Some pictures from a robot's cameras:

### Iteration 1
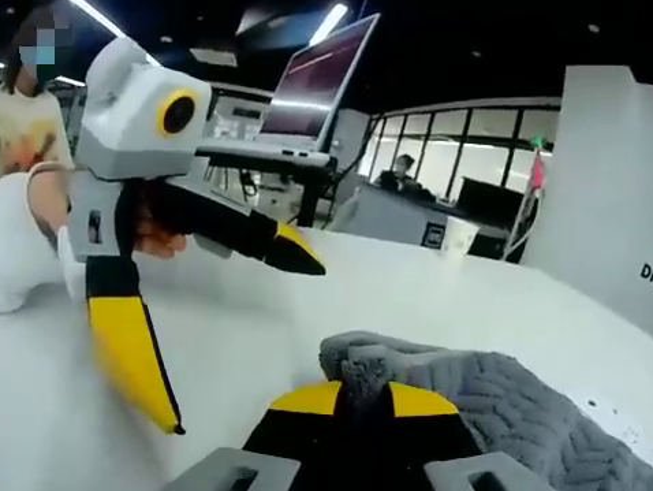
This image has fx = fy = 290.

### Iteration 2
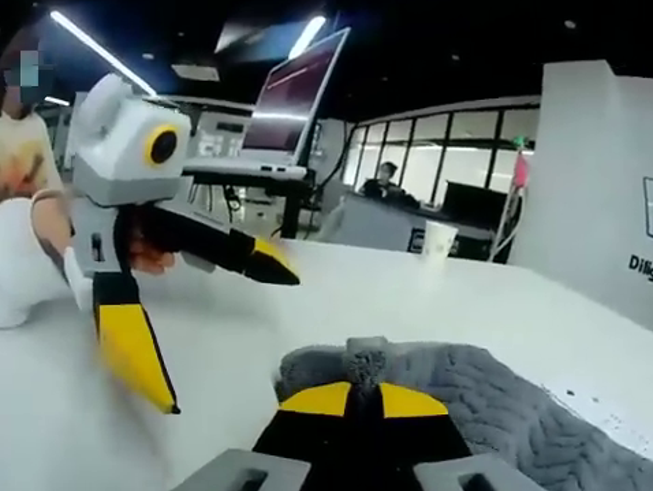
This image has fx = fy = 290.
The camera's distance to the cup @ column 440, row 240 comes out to 22.5 inches.
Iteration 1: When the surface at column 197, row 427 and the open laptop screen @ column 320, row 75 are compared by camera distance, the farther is the open laptop screen @ column 320, row 75.
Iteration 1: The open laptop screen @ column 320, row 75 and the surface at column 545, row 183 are 99.6 inches apart.
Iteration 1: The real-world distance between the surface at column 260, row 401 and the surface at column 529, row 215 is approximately 105.0 inches.
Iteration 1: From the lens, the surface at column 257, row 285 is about 11.1 inches away.
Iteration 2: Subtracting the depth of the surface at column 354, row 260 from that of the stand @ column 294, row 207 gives 3.5 inches.
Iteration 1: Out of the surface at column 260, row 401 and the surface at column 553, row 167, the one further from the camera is the surface at column 553, row 167.
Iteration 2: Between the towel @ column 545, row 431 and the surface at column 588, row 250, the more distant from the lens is the surface at column 588, row 250.
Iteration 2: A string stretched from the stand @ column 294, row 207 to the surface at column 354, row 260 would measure 7.2 inches.
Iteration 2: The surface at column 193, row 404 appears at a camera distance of 5.5 inches.
